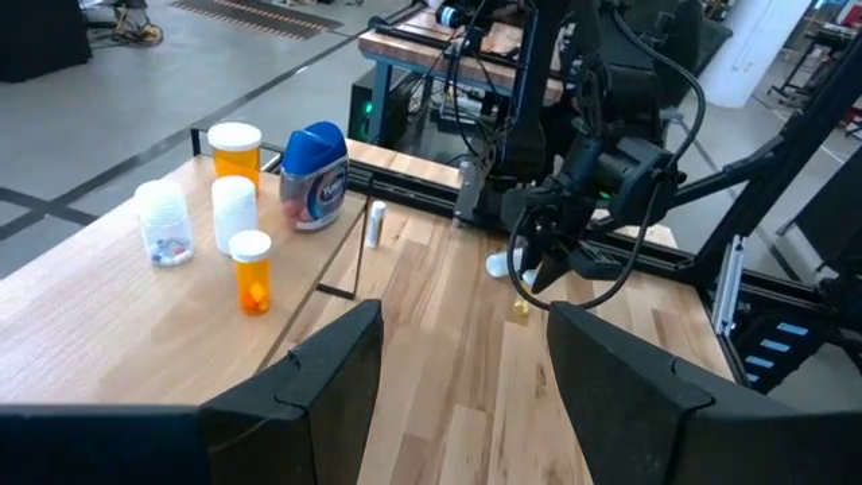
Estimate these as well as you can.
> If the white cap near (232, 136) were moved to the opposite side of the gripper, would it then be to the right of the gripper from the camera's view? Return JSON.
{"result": "yes"}
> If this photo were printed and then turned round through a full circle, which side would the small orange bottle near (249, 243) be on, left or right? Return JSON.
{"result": "left"}
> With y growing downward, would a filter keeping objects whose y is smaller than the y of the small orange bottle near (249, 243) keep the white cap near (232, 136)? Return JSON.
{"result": "yes"}
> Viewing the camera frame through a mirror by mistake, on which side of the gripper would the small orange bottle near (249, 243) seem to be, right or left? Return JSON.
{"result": "right"}
